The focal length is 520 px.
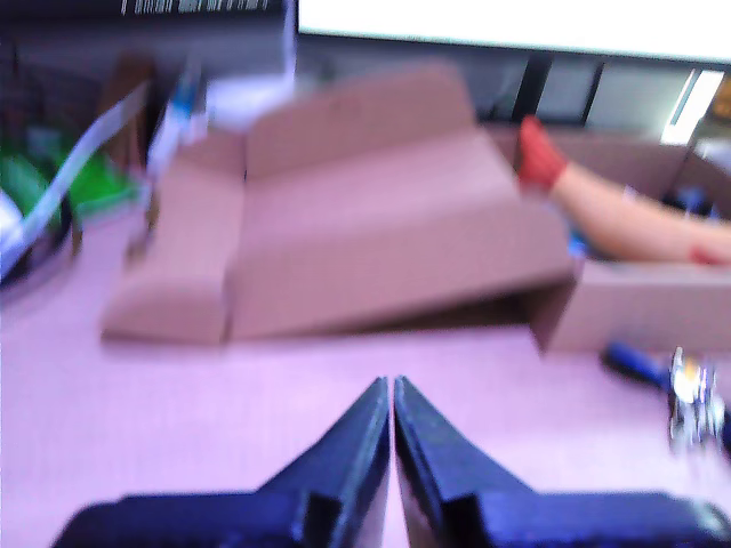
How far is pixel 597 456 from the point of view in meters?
0.270

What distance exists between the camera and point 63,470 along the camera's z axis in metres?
0.228

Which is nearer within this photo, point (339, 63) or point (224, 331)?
point (224, 331)

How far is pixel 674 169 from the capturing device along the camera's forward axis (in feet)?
1.562

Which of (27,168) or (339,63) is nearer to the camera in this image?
(27,168)

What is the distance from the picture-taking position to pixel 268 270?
10.27 inches

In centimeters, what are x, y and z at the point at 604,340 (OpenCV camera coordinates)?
(13.8, 3.4, 31.7)

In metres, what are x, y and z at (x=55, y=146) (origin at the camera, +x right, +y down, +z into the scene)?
(-0.268, -0.115, 0.430)

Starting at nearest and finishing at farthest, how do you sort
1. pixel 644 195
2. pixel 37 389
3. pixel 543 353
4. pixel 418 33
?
pixel 37 389, pixel 543 353, pixel 418 33, pixel 644 195

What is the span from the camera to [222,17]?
40.1 centimetres

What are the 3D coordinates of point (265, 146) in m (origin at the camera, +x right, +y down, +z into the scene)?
(-0.091, -0.112, 0.418)

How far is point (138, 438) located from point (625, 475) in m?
0.240

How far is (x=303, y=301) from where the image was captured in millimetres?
277

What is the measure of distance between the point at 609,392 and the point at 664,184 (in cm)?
27.0

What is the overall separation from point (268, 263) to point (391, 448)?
152mm

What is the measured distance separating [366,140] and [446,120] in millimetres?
67

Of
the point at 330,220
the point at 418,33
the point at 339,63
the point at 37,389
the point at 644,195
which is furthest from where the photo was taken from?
the point at 339,63

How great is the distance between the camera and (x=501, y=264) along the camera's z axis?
27.5 cm

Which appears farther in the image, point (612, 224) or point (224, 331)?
point (612, 224)

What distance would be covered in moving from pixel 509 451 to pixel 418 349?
8.1 centimetres

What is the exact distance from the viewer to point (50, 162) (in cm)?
40.6

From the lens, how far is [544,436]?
0.905 ft

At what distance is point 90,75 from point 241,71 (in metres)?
0.143
